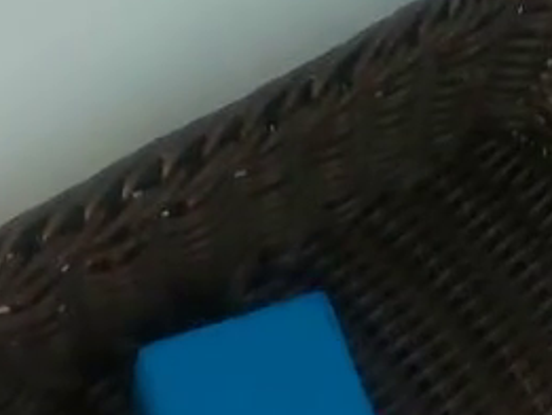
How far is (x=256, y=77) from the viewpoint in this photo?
0.417m

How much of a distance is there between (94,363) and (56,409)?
0.63 inches

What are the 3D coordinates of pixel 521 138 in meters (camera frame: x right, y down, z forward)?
(0.078, -0.022, 0.410)

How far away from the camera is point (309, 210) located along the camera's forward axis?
0.378m

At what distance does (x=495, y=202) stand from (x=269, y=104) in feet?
0.327

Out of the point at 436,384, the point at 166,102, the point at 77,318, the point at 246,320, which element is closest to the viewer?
the point at 246,320

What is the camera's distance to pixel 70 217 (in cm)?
31.8

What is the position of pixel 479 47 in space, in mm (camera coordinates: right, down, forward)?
(59, -46, 372)

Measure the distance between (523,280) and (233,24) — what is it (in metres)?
0.124

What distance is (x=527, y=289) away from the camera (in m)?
0.394

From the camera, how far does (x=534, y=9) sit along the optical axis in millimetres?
376

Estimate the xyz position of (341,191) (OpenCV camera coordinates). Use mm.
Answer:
(19, -5, 381)

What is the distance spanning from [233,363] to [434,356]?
0.087 meters

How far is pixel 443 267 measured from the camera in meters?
0.392

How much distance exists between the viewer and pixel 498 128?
0.408m

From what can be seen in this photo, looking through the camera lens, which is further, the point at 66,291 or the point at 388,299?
the point at 388,299

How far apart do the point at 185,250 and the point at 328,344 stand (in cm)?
5.2

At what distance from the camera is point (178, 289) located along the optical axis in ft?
1.190

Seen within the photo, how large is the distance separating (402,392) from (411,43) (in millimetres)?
102

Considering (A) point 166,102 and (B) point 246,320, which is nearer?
(B) point 246,320

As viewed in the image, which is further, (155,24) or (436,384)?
(155,24)

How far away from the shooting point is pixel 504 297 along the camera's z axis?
39.2cm

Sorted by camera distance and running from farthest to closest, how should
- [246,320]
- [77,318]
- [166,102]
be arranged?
1. [166,102]
2. [77,318]
3. [246,320]
